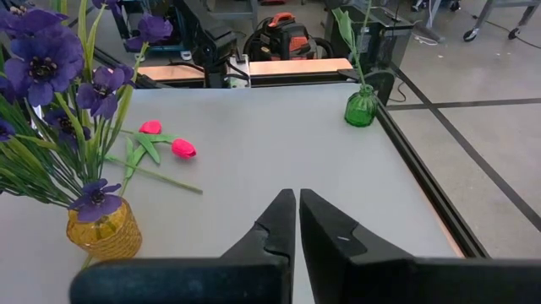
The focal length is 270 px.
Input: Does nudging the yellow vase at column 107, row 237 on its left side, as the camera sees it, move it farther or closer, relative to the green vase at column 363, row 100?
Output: Closer.
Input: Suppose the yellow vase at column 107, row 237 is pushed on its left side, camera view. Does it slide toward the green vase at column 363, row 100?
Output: Yes.
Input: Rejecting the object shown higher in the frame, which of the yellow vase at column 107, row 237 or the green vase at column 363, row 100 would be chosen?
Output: The yellow vase.
